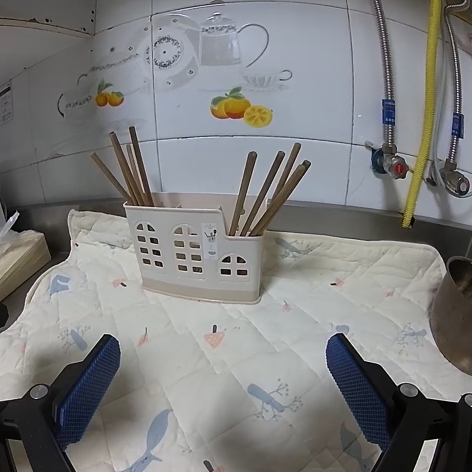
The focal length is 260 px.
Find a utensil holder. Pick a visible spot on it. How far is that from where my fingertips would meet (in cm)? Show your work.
Where the fingertips would meet: pixel (223, 335), depth ≈ 12.9 cm
Utensil holder: pixel (187, 255), depth ≈ 35.3 cm
Ahead = object depth − fingertip depth = 35.3 − 12.9 = 22.4 cm
Right of the fingertips ≈ -4.7 cm
Down from the fingertips ≈ -4.7 cm
Straight-line distance = √(ahead² + right² + down²) = √(22.4² + (-4.7)² + (-4.7)²) = 23.4 cm
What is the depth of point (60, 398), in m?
0.063
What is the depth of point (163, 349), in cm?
30.5
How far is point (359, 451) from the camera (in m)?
0.172
